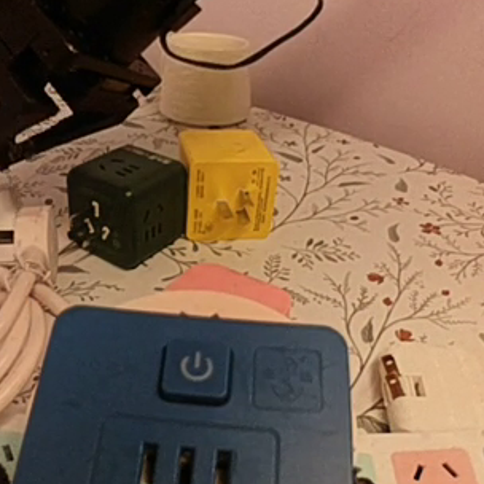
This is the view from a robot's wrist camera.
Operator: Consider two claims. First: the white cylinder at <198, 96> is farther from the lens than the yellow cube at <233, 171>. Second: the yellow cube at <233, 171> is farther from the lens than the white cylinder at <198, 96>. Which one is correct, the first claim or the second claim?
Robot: the first claim
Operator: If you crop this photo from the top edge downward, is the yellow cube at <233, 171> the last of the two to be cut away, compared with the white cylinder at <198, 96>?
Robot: yes
